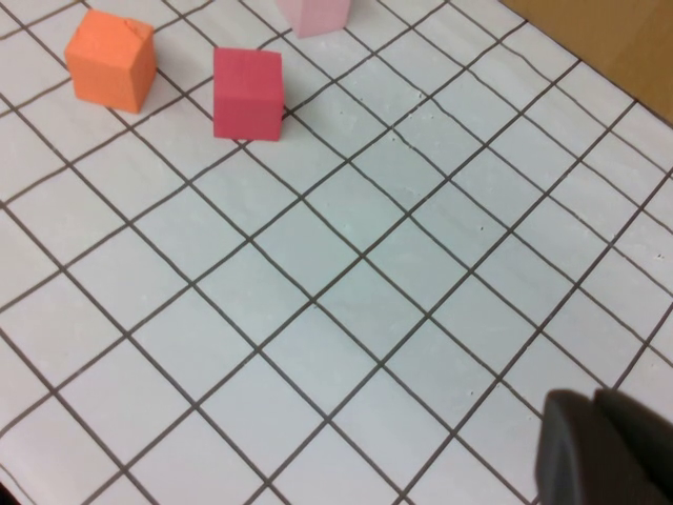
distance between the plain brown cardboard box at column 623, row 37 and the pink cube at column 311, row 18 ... 8.1 inches.
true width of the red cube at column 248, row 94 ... 1.5 inches.
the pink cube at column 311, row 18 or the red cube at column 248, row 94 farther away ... The pink cube.
